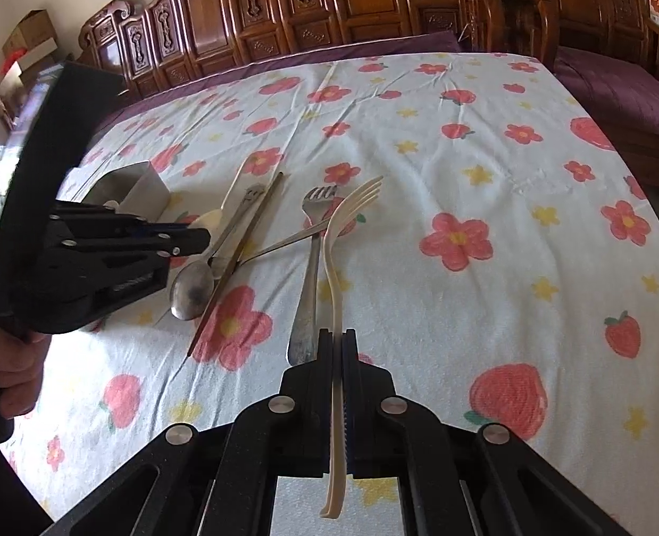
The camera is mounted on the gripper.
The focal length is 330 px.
Give me the depth of the metal spoon at pixel x=192, y=289. Reply in plain English.
I'd estimate 25.2 centimetres.

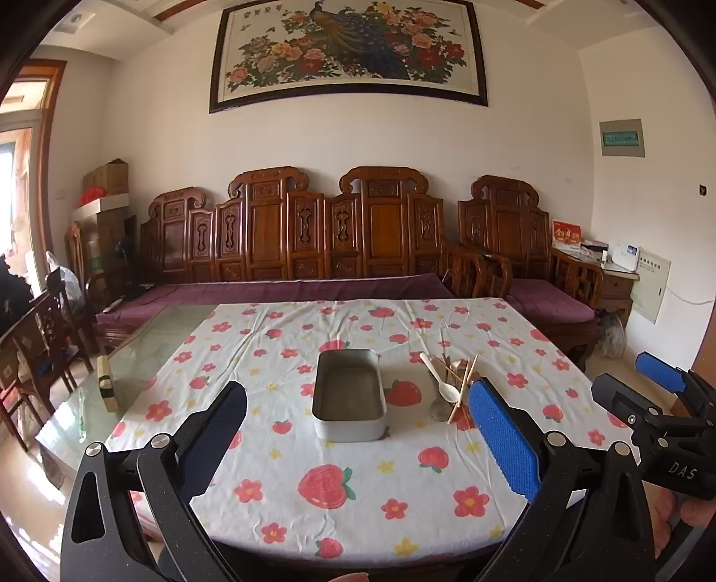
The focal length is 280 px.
Give me the depth of the white plastic spoon at pixel x=449, y=393. Reply in plain English.
I'd estimate 50.5 centimetres.

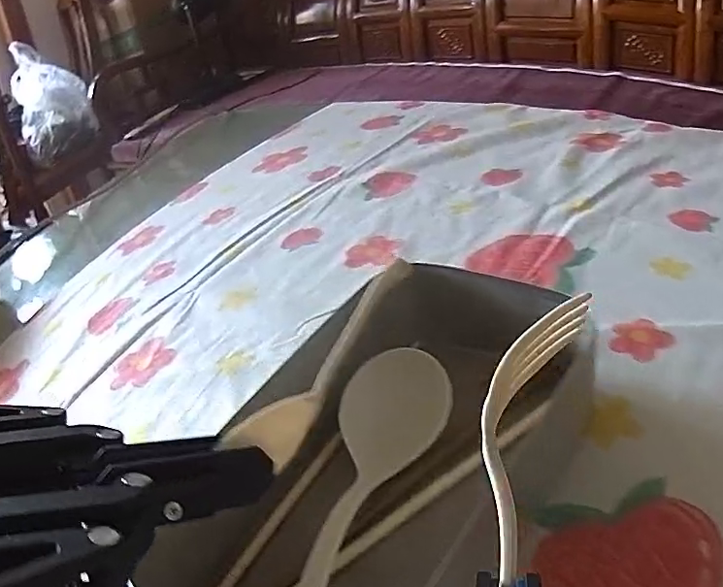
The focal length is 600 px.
Give me the depth of the strawberry-print cloth at pixel x=705, y=258. Reply in plain English.
I'd estimate 35.1 centimetres.

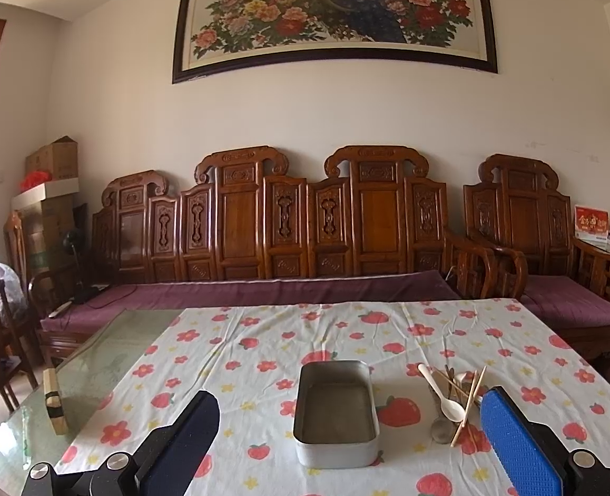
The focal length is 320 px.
Give me the depth of the carved wooden sofa at pixel x=297, y=237. Reply in plain English.
I'd estimate 162.5 centimetres.

